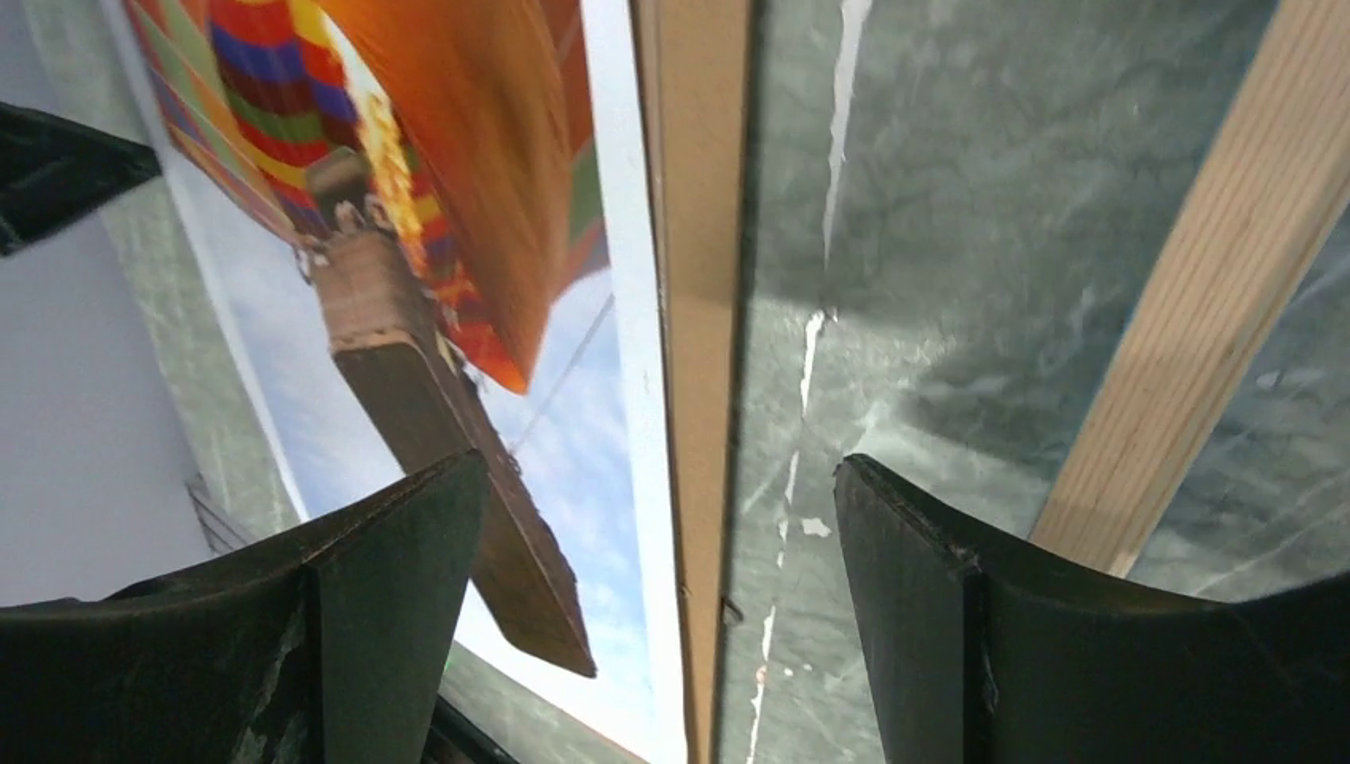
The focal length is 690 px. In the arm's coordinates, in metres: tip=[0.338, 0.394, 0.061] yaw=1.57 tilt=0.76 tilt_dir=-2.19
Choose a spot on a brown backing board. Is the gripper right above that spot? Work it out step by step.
Brown backing board: at (1268, 198)
Spot straight below the gripper: (771, 390)
Error right in the image ~ 0.086 m
Error up in the image ~ 0.063 m
Image right, in the arm's axes = (cos(yaw), sin(yaw)) = (cos(1.57), sin(1.57)) = (0.001, 1.000)
Image up, in the arm's axes = (-sin(yaw), cos(yaw)) = (-1.000, 0.001)
Move = error right * image right + error up * image up = 0.086 * (0.001, 1.000) + 0.063 * (-1.000, 0.001) = (-0.063, 0.086) m
Goal = tip + move = (0.338, 0.394) + (-0.063, 0.086) = (0.275, 0.480) m
Distance to move = sqrt((-0.063)**2 + 0.086**2) = 0.107 m
Lined up (within 0.02 m)? 0.107 >= 0.02, so no
